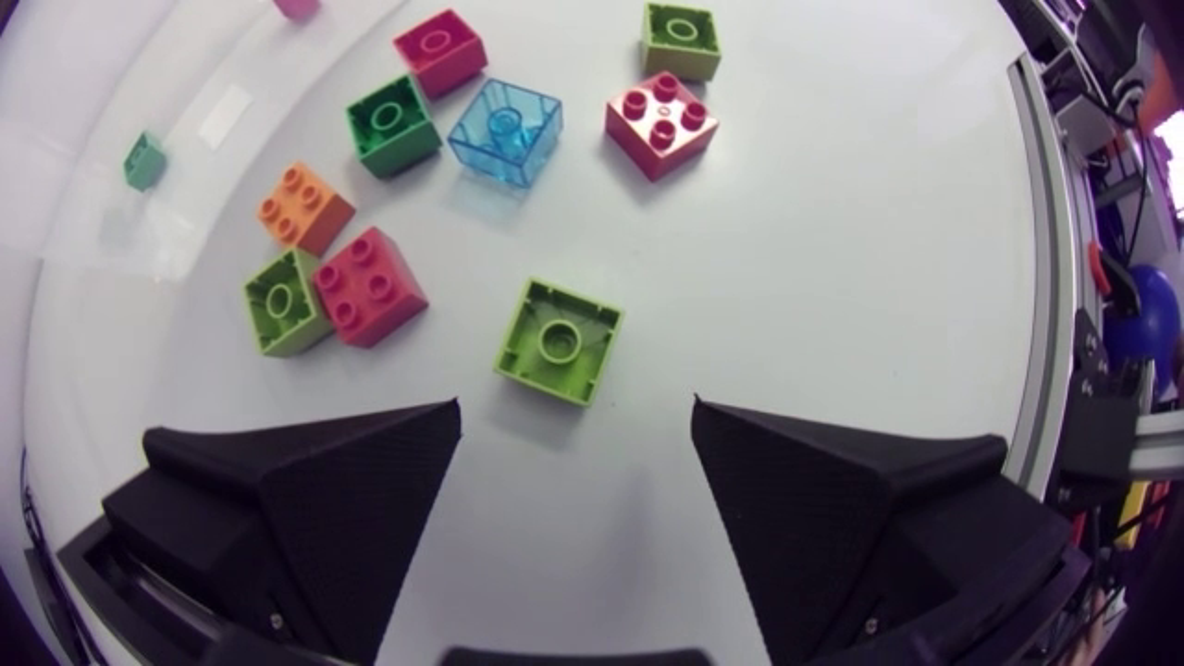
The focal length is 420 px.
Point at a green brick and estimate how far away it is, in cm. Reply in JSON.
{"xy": [552, 357], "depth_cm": 13.1}
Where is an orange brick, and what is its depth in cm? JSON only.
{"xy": [306, 211], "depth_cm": 14.0}
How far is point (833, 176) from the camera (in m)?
0.159
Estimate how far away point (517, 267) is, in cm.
15.3
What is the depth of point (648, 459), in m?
0.140
